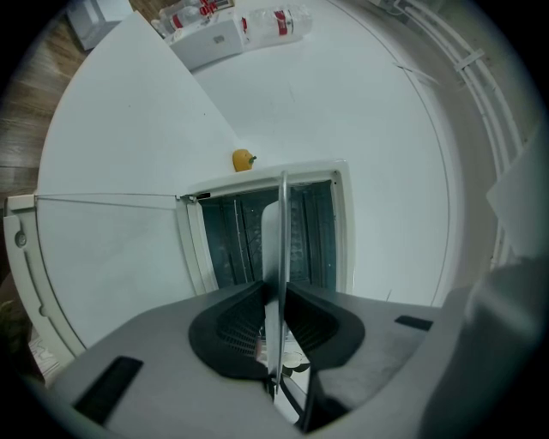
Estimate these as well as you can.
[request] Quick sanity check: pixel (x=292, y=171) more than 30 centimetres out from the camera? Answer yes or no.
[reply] no
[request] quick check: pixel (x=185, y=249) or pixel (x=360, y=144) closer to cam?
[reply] That's pixel (x=185, y=249).
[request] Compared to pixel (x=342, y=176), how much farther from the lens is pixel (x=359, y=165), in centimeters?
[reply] By about 38 centimetres.
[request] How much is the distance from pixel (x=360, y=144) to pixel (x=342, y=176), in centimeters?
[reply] I'd say 59 centimetres.
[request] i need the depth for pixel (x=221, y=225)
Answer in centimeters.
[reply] The camera is 27 centimetres from pixel (x=221, y=225).
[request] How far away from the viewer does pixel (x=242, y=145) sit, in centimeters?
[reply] 57 centimetres, roughly.
